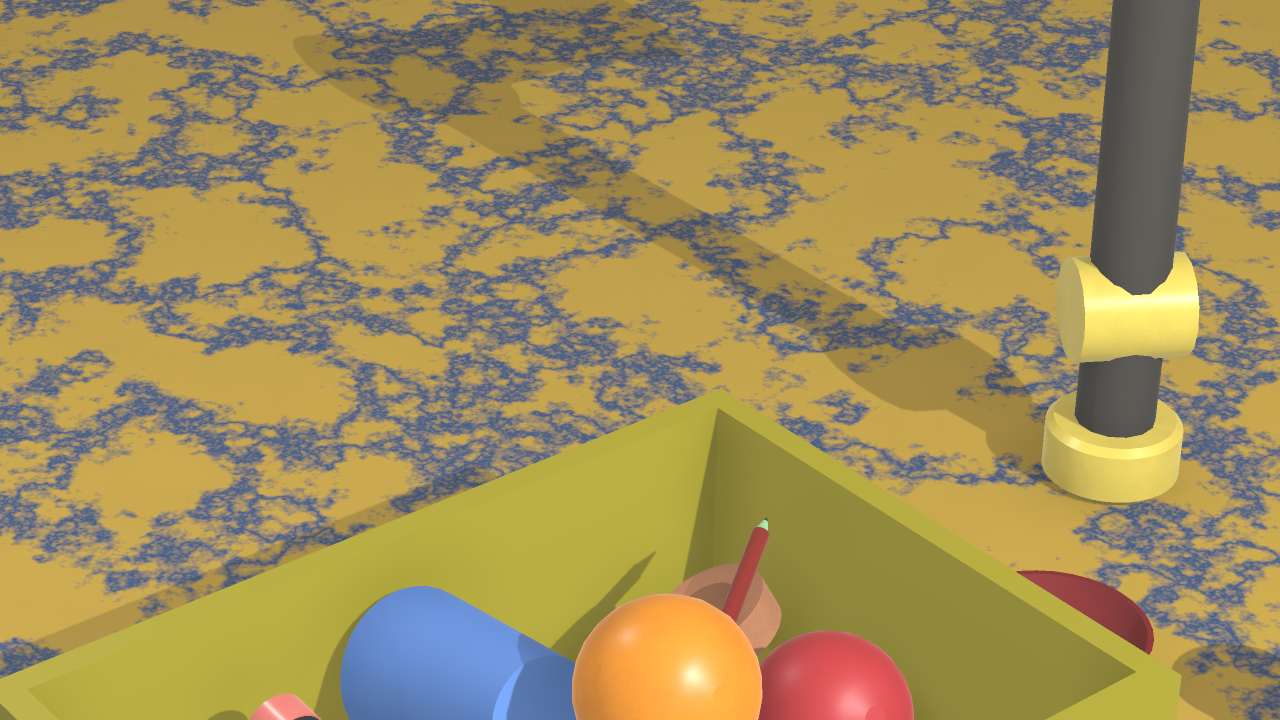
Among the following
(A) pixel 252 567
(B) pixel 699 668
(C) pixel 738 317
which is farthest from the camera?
(C) pixel 738 317

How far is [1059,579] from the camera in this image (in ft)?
4.922

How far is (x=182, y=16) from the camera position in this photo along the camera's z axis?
214.1cm

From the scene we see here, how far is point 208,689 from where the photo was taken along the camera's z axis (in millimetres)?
1303

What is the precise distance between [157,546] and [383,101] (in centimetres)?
55.1

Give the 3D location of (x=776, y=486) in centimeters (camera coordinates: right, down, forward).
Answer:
(6.5, 6.0, 142.4)

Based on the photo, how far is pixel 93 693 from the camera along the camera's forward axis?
1.262 meters

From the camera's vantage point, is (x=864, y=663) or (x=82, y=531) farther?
(x=82, y=531)

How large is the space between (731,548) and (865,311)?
1.118 feet

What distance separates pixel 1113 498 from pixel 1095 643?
32.1 centimetres

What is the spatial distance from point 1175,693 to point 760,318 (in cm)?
55.5

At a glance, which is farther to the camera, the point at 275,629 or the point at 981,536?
the point at 981,536

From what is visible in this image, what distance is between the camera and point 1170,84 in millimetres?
1491

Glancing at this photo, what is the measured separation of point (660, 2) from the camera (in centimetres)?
217.5

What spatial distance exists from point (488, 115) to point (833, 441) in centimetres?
46.3

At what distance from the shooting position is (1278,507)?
62.79 inches

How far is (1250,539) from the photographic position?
1.568 meters

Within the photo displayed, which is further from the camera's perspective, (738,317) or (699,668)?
(738,317)

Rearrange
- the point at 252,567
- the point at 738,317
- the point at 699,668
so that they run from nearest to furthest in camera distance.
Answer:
the point at 699,668, the point at 252,567, the point at 738,317

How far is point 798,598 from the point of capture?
4.719ft

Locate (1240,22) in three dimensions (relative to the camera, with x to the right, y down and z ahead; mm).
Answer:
(433, -243, 2157)

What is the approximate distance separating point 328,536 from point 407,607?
0.234 metres

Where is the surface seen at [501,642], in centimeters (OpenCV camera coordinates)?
(-6.0, 12.2, 128.8)
